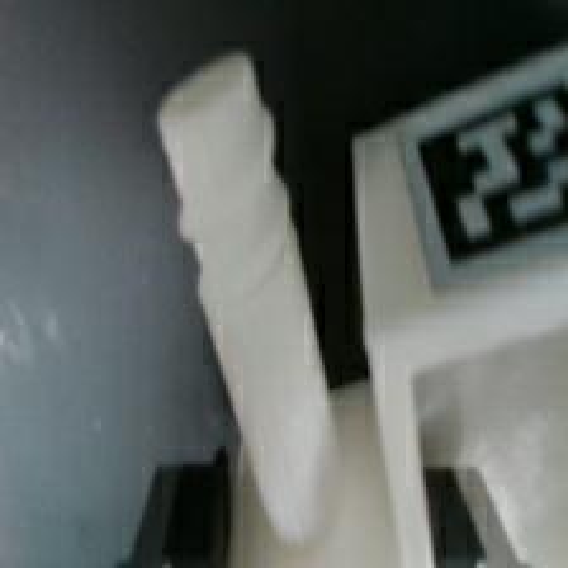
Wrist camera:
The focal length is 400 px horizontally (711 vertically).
Tell me the distance between the camera and the spot at <315, 221>.
A) 7.4 centimetres B) 14.3 centimetres
A
What's the distance to the spot at <24, 351> from the camera position?
A) 2.6 centimetres B) 5.9 centimetres C) 9.0 centimetres D) 3.9 centimetres
C
please estimate depth for the spot at <46, 226>
A) 7.9 centimetres B) 4.0 centimetres C) 5.6 centimetres
A
Distance from the spot at <46, 226> to the spot at <447, 34>?
A) 11.5 centimetres B) 7.6 centimetres
B
Distance of the spot at <394, 122> from camera < 4.3 centimetres?
A) Yes B) No
B
For this image, determine the depth of the spot at <41, 287>.
A) 8.4 centimetres B) 28.0 centimetres C) 51.1 centimetres D) 15.3 centimetres
A
If I'm looking through this camera, how far away is the spot at <186, 72>?
A) 13.2 centimetres B) 6.7 centimetres C) 26.0 centimetres D) 51.3 centimetres
B
What distance is there between the spot at <41, 287> and the spot at <394, 122>?
A) 7.3 centimetres B) 11.4 centimetres C) 4.6 centimetres D) 18.0 centimetres
A
